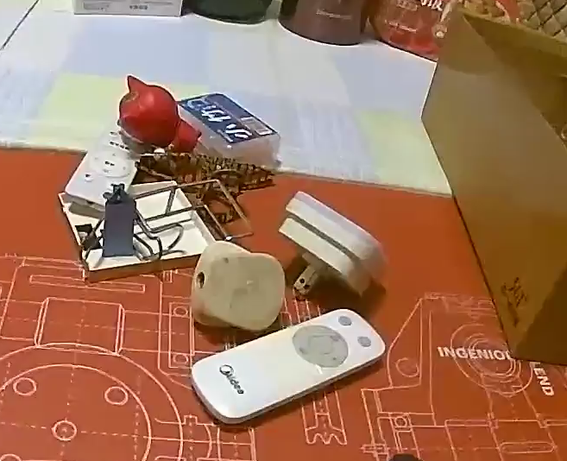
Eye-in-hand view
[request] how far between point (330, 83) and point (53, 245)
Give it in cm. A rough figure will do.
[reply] 39 cm
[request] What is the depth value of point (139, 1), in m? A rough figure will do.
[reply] 0.73 m
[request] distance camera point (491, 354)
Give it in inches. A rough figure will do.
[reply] 16 in
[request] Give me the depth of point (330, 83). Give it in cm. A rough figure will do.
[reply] 69 cm
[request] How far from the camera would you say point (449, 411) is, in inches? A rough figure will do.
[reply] 14 in
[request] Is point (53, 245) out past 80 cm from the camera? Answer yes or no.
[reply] no
